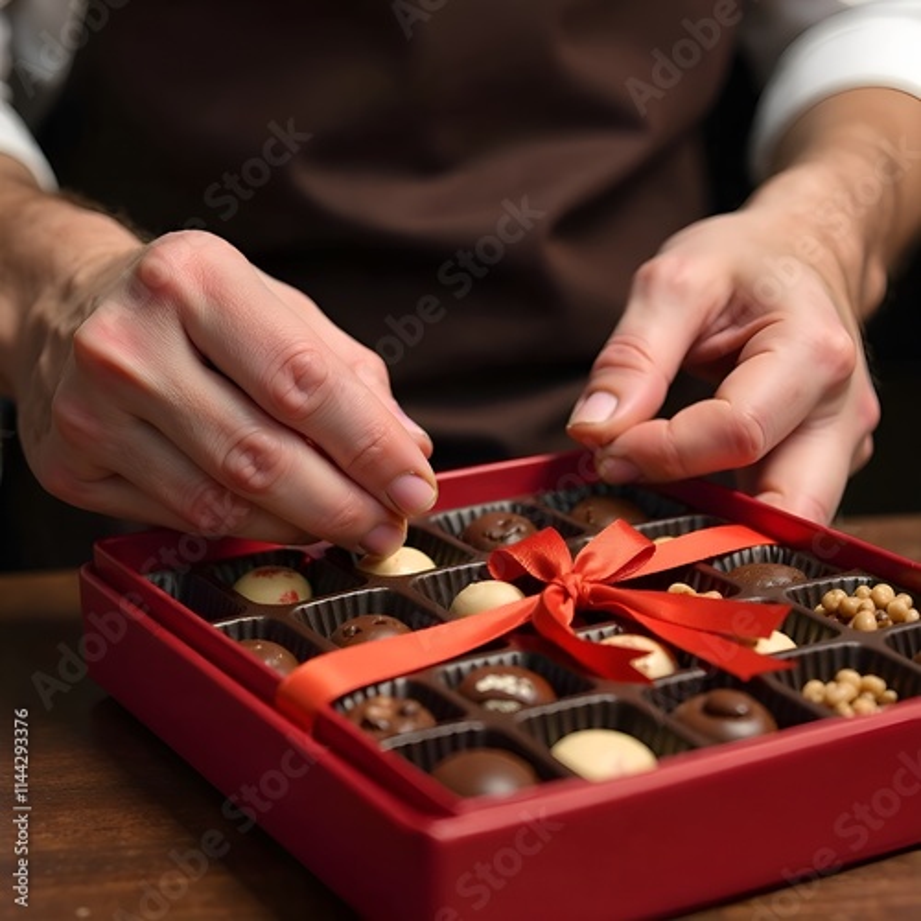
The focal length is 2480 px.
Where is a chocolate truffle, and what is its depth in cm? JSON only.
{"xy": [603, 754], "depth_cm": 68.5}
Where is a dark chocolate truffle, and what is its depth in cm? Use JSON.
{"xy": [724, 715], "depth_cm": 69.8}
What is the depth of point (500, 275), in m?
0.988
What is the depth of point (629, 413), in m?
0.885
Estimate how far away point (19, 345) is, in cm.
89.9
